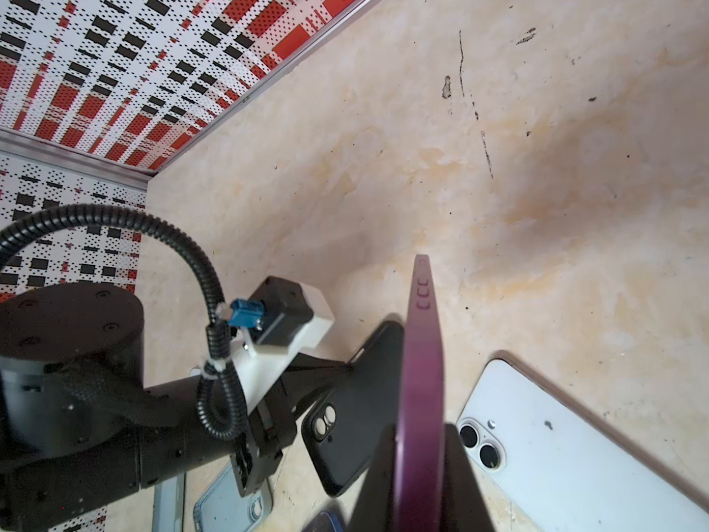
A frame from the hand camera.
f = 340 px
the depth at the spot at pixel (449, 471), in cm? Answer in JSON. Answer: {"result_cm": 7.4}
Which is closest to the camera between the spot at pixel (417, 156) and the spot at pixel (702, 133)? Answer in JSON. Answer: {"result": "spot at pixel (702, 133)"}
Which is closer: the spot at pixel (93, 463), the spot at pixel (443, 8)? Answer in JSON. Answer: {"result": "spot at pixel (93, 463)"}
How far away from the viewer does the spot at pixel (451, 480) sit, in cm? Answer in JSON. Answer: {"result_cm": 7.2}
Depth to the spot at pixel (310, 142), please. [cm] Answer in JSON. Answer: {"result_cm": 43.8}
Quick check: how far is the spot at pixel (310, 142) from the spot at pixel (702, 133), in cm? Answer in JSON. Answer: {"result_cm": 37.8}
